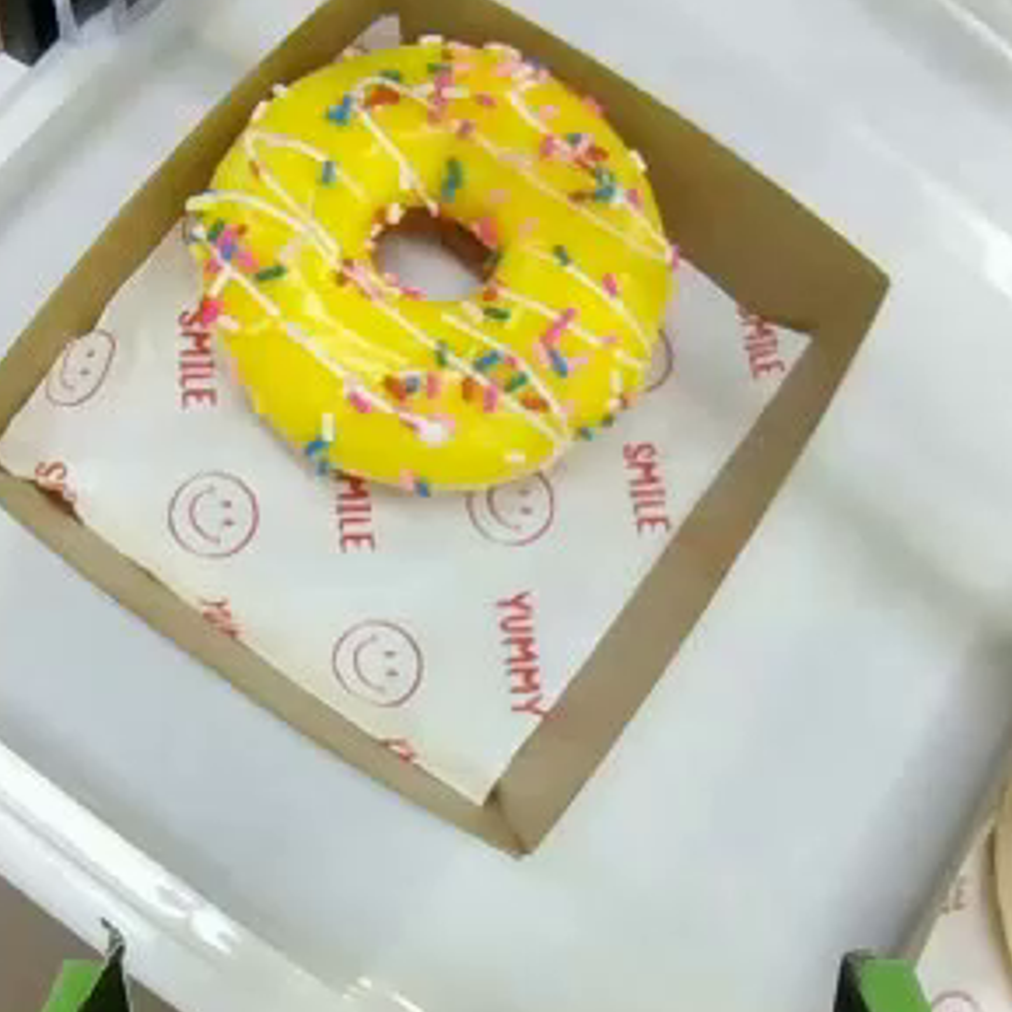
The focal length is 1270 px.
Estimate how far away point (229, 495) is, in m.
0.25
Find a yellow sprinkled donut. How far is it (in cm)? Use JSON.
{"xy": [404, 390], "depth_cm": 22.4}
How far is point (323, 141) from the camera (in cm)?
22.8
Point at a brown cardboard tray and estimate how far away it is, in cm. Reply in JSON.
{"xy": [730, 222], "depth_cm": 25.4}
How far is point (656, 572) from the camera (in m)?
0.25
